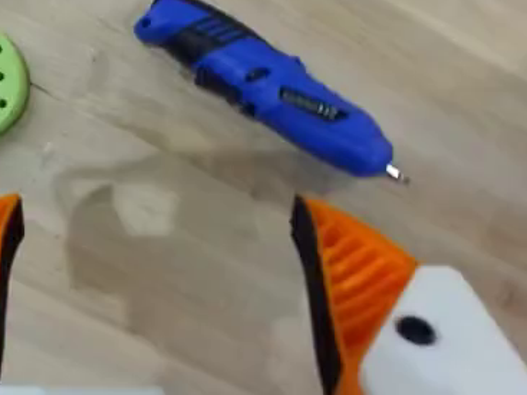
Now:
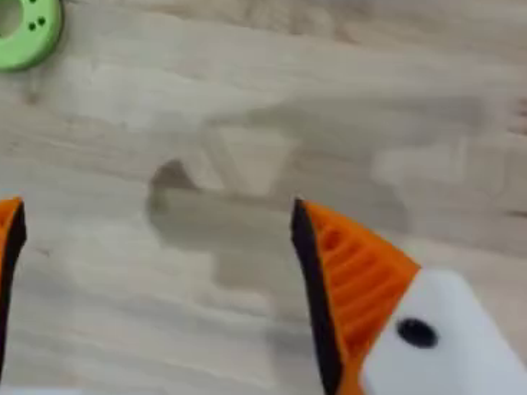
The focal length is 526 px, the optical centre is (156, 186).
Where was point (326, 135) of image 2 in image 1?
[258, 304]
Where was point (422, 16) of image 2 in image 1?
[372, 217]
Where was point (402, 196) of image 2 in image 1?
[312, 381]
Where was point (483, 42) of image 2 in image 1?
[417, 257]
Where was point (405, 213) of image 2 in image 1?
out of view
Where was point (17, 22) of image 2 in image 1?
out of view
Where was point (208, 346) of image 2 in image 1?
out of view
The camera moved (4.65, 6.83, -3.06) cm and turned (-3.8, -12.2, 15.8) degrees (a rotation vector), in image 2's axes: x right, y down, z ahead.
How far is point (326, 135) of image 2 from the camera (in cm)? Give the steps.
Same point in image 1: (258, 304)
Lens distortion: small
With the camera's turn undone = (258, 304) rotated by (3.8, 12.2, -15.8) degrees = (404, 225)
Disparity in y = 225 − 135 = 90 px
Pixels from centre = 225 − 186 = 39 px
Depth = (focal length × move down − pixels from centre × move ahead) ÷ disparity = (526 × 6.83 − 39 × (-3.06)) ÷ 90 = (3592.58 − (-119.34)) ÷ 90 = 3711.92 ÷ 90 = 41.2 cm
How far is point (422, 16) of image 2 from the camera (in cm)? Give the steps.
Same point in image 1: (372, 217)
Lens distortion: small
With the camera's turn undone = (372, 217) rotated by (3.8, 12.2, -15.8) degrees = (512, 100)
Disparity in x = 512 − 422 = 90 px
Pixels from centre = 512 − 156 = 356 px
Depth = (focal length × move right − pixels from centre × move ahead) ÷ disparity = (526 × 4.65 − 356 × (-3.06)) ÷ 90 = (2445.9 − (-1089.36)) ÷ 90 = 3535.26 ÷ 90 = 39.3 cm
